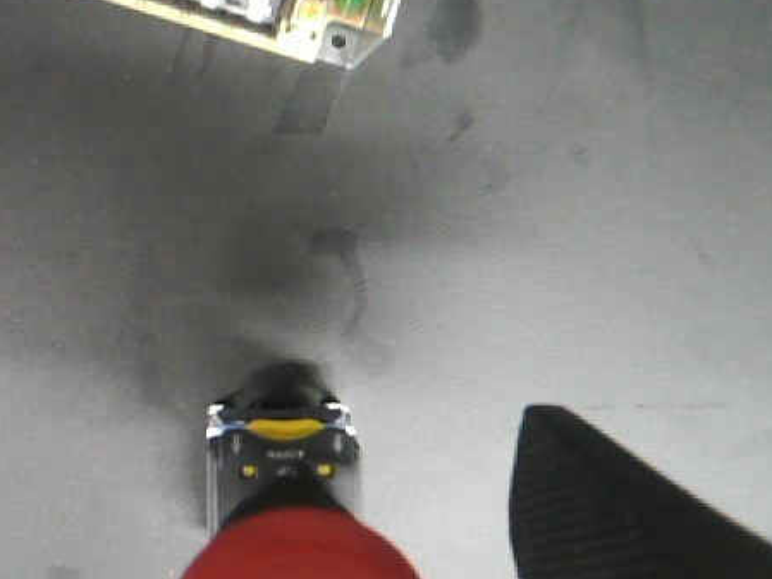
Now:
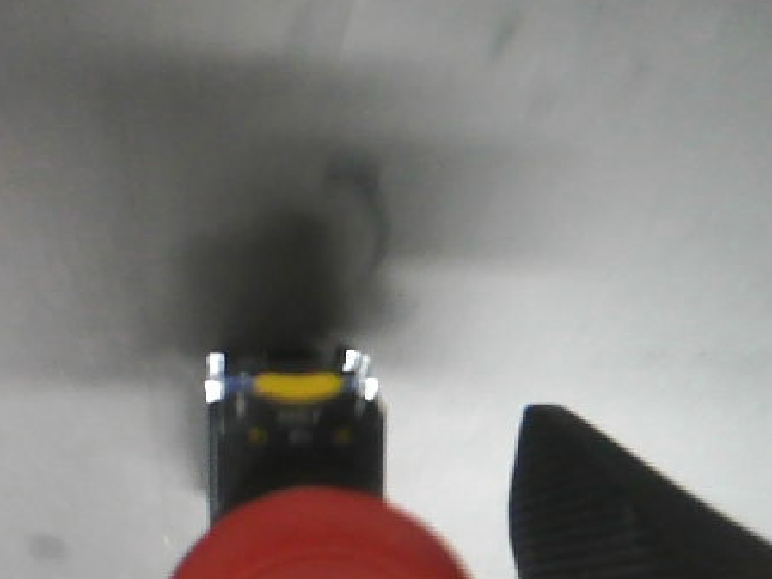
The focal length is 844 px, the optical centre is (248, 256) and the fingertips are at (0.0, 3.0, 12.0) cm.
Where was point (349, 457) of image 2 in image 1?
[331, 491]
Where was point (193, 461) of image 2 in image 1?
[195, 501]
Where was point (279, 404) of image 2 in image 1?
[269, 442]
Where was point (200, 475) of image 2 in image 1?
[201, 513]
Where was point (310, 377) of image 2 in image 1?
[296, 421]
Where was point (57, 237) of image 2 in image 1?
[76, 300]
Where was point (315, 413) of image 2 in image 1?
[300, 449]
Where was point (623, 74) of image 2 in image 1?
[566, 157]
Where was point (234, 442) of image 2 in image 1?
[230, 477]
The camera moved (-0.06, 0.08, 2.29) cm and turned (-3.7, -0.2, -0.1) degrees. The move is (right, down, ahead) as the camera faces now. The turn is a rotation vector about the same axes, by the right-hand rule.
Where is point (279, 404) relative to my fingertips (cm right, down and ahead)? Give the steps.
Match in image 1: (269, 442)
Lens distortion: small
Without the rotation = (269, 442) rotated by (3.7, 0.2, 0.1) degrees = (271, 386)
Disparity in y = 386 - 404 = -18 px
Pixels from centre = 386 - 256 = 130 px
Depth = (focal length × move down - pixels from centre × move ahead) / disparity = (844 × 0.08 - 130 × 2.29) / (-18) = (67.52 - 297.7) / (-18) = -230.18 / (-18) = 12.8 cm
Right of the camera = (x - centre x) × depth / focal length = (279 - 248) × 12.8 / 844 = 0.5 cm
Down from the camera = (y - centre y) × depth / focal length = (404 - 256) × 12.8 / 844 = 2.2 cm
From the fingertips = (right, down, depth) - fingertips = (0.5, 2.2, 12.8) - (0.0, 3.0, 12.0) = (0.5, -0.8, 0.8) cm
Between the fingers? maybe
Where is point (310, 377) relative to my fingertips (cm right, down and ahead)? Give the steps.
Match in image 1: (296, 421)
Lens distortion: small
Without the rotation = (296, 421) rotated by (3.7, 0.2, 0.1) degrees = (298, 365)
Disparity in x = 298 - 310 = -12 px
Pixels from centre = 298 - 248 = 50 px
Depth = (focal length × move right - pixels from centre × move ahead) / disparity = (844 × (-0.06) - 50 × 2.29) / (-12) = (-50.64 - 114.5) / (-12) = -165.14 / (-12) = 13.8 cm
Right of the camera = (x - centre x) × depth / focal length = (310 - 248) × 13.8 / 844 = 1.0 cm
Down from the camera = (y - centre y) × depth / focal length = (377 - 256) × 13.8 / 844 = 2.0 cm
From the fingertips = (right, down, depth) - fingertips = (1.0, 2.0, 13.8) - (0.0, 3.0, 12.0) = (1.0, -1.0, 1.8) cm
Between the fingers? no
